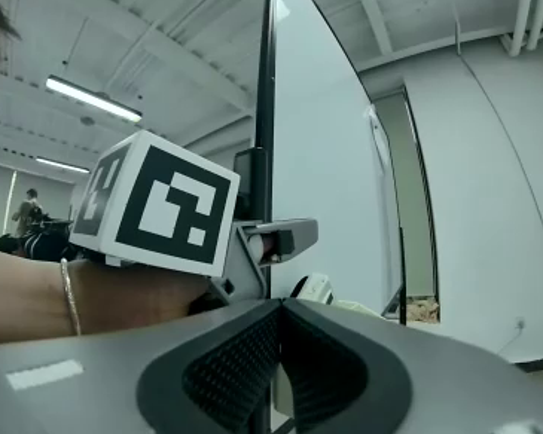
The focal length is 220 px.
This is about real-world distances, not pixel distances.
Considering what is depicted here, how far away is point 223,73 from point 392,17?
64.59 inches

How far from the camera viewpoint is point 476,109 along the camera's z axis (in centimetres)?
116.6

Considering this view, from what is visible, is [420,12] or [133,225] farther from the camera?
[420,12]

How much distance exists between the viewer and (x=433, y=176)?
1.382 metres

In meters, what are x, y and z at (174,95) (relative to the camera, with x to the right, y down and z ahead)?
(-1.153, -1.384, 2.303)

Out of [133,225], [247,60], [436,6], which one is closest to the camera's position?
[133,225]

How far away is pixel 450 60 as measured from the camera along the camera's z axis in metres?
1.279

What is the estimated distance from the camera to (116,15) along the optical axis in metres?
1.122

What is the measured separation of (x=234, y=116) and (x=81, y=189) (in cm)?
433.1

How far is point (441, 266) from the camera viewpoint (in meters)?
1.292

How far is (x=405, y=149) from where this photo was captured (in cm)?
160.5

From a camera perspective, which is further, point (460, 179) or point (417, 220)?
point (417, 220)

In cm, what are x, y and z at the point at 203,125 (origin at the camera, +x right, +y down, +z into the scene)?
(-96.1, -124.4, 289.4)

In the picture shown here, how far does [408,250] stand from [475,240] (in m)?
0.480

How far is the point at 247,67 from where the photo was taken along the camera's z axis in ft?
6.284

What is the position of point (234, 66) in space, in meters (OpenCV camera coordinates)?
(-0.386, -1.461, 1.901)

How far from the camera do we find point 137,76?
75.07 inches

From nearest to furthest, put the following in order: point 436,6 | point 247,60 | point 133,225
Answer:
point 133,225
point 436,6
point 247,60

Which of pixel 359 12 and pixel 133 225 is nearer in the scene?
pixel 133 225

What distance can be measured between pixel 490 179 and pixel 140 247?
6.069 ft

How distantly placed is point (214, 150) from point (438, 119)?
2729 mm

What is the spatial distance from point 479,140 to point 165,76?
9.435 ft

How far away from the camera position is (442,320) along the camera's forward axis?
4.022ft
